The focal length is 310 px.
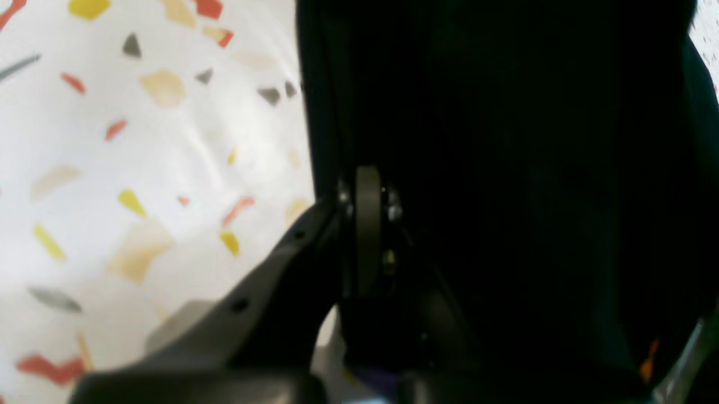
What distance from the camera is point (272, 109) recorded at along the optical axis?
0.117 meters

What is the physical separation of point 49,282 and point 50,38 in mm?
75

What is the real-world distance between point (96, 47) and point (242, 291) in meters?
0.096

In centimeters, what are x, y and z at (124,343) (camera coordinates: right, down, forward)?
(-7.5, 4.3, 9.3)

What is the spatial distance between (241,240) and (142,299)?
34mm

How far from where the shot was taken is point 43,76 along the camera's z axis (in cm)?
9.1

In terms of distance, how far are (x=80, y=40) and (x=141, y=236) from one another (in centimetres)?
6.5

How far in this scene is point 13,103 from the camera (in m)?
0.087

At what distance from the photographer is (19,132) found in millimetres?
88

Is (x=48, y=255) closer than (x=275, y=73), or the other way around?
(x=48, y=255)

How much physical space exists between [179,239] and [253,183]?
31 mm

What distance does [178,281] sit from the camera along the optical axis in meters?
0.100

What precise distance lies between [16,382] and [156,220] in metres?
0.055

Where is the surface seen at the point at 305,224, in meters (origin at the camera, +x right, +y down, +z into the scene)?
(-0.018, 0.006, 0.093)

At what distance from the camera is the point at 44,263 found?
8.8cm

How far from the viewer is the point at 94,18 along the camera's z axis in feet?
0.318

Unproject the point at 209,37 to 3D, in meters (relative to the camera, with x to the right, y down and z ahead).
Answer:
(-0.056, -0.060, 0.109)

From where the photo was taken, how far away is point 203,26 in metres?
0.109

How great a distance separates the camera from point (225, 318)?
0.197 ft
